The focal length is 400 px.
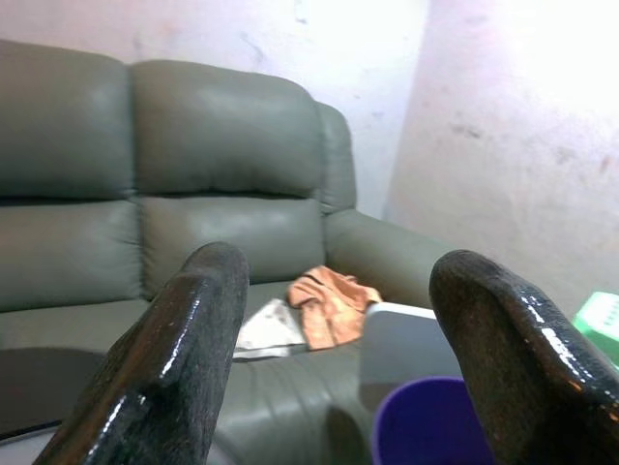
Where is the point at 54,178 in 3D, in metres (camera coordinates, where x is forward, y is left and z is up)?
(0.856, 0.571, 0.118)

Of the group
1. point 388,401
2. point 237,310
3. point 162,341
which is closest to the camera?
point 162,341

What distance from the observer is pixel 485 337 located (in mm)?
76

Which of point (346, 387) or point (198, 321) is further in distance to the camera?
point (346, 387)

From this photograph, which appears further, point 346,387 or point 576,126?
point 576,126

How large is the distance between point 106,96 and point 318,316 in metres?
0.709

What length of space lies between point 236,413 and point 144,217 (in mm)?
544

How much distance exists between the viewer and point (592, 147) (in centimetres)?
103.6

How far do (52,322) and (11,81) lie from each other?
1.678 ft

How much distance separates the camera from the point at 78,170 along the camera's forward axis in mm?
870

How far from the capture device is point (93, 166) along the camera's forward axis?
0.883 meters

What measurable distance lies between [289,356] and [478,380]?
775mm

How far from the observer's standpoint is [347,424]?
693 mm

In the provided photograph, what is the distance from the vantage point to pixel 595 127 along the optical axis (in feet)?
3.383

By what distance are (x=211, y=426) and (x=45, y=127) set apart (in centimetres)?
97.3

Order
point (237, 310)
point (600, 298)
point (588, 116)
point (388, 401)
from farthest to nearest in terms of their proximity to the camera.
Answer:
1. point (588, 116)
2. point (600, 298)
3. point (388, 401)
4. point (237, 310)

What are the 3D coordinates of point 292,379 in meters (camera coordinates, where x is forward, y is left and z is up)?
(0.735, 0.037, -0.278)

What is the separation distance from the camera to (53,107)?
839 millimetres

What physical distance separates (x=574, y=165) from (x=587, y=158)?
0.034 metres

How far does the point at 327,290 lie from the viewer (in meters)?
0.992

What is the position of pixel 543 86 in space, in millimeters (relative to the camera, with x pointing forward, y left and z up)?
(1146, -686, 432)

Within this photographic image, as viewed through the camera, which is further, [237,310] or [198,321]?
[237,310]

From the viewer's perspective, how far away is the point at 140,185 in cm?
95.4
